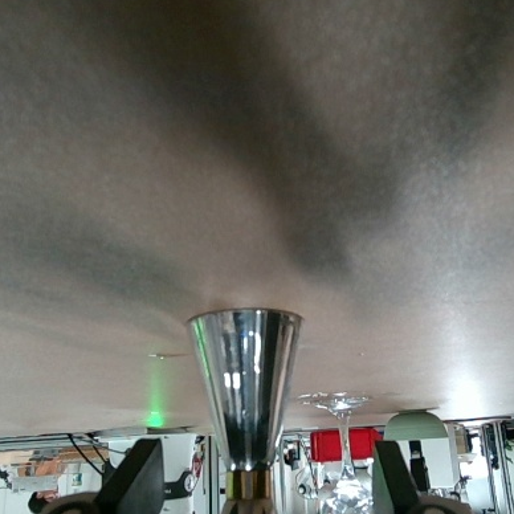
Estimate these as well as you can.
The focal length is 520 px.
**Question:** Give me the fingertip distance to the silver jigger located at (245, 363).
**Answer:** 3.9 cm.

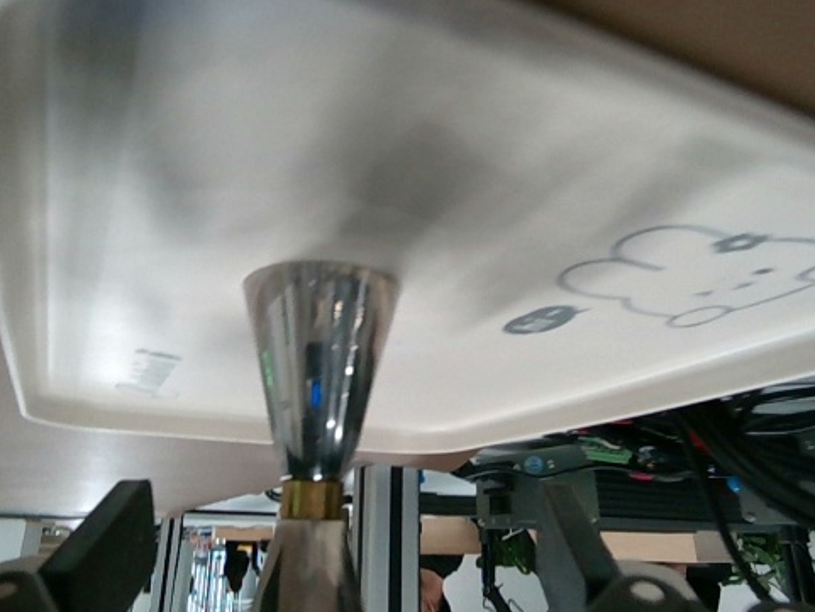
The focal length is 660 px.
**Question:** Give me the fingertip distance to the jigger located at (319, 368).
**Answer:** 4.1 cm.

